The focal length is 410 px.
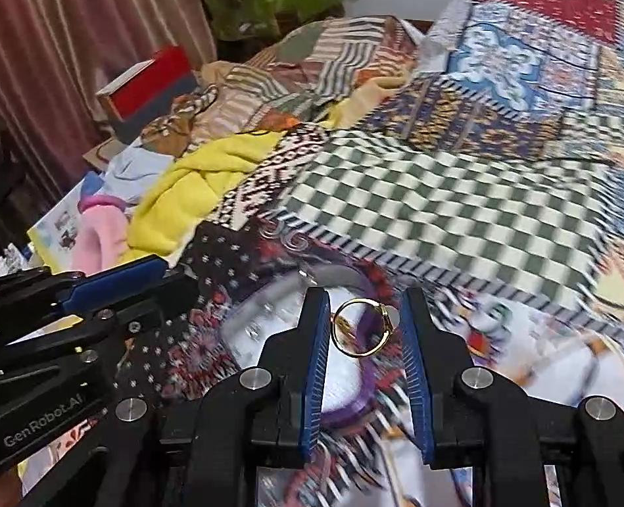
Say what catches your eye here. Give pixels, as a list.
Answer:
- gold ring (384, 317)

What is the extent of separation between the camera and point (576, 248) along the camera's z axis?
22.5 centimetres

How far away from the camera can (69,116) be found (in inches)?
54.24

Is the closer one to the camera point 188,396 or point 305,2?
point 188,396

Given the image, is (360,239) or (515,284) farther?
(360,239)

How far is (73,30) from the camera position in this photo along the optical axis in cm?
125.1

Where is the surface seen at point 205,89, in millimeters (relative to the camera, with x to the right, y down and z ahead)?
(-270, -391, 915)

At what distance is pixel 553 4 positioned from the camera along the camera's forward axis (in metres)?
0.46

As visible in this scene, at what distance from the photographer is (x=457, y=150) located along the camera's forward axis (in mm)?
424

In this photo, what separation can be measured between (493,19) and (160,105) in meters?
0.92

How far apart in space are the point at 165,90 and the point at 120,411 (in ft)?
3.83

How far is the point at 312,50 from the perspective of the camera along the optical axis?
97.2 cm

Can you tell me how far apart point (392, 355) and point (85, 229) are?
23.20 inches

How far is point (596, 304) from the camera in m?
0.20

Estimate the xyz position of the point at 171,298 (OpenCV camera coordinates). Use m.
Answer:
(-0.062, 0.021, 0.173)

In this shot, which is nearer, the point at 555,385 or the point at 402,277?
the point at 555,385

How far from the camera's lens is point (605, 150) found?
0.31m

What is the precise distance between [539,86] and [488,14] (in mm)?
138
